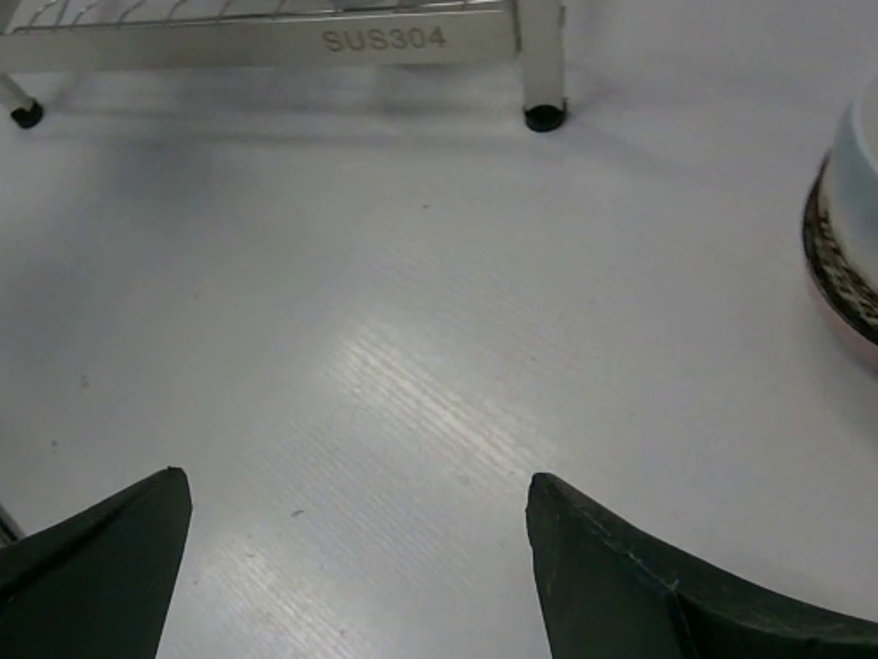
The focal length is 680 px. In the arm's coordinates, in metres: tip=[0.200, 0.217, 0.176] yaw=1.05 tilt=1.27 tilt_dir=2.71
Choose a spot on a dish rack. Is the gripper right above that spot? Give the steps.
Dish rack: pixel (2, 35)
Where the gripper would land: (482, 582)
Offset right in the picture ≈ -0.272 m
Offset up in the picture ≈ 0.335 m
Picture right, in the arm's axes = (cos(yaw), sin(yaw)) = (cos(1.05), sin(1.05)) = (0.498, 0.867)
Picture up, in the arm's axes = (-sin(yaw), cos(yaw)) = (-0.867, 0.498)
Move = offset right × picture right + offset up × picture up = -0.272 × (0.498, 0.867) + 0.335 × (-0.867, 0.498) = (-0.426, -0.069) m
Target = tip + move = (0.200, 0.217) + (-0.426, -0.069) = (-0.226, 0.148) m
Length of the move = √((-0.426)² + (-0.069)²) = 0.432 m
Lined up (within 0.02 m)? 0.432 ≥ 0.02, so no
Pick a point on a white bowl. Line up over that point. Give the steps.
White bowl: pixel (871, 166)
Where the gripper would land: (482, 582)
Offset right in the picture ≈ 0.141 m
Offset up in the picture ≈ 0.103 m
Picture right, in the arm's axes = (cos(yaw), sin(yaw)) = (cos(1.05), sin(1.05)) = (0.498, 0.867)
Picture up, in the arm's axes = (-sin(yaw), cos(yaw)) = (-0.867, 0.498)
Move = offset right × picture right + offset up × picture up = 0.141 × (0.498, 0.867) + 0.103 × (-0.867, 0.498) = (-0.019, 0.174) m
Target = tip + move = (0.200, 0.217) + (-0.019, 0.174) = (0.181, 0.391) m
Length of the move = √((-0.019)² + 0.174²) = 0.175 m
Lined up already (within 0.02 m)? 0.175 ≥ 0.02, so no
